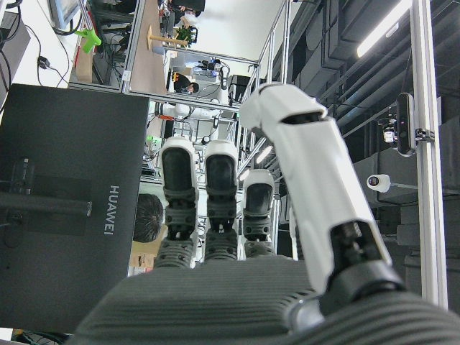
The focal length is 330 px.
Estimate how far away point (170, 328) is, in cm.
14.7
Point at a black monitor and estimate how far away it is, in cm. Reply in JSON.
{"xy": [72, 143], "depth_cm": 74.3}
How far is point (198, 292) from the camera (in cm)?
16.5
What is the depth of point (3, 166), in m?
0.725
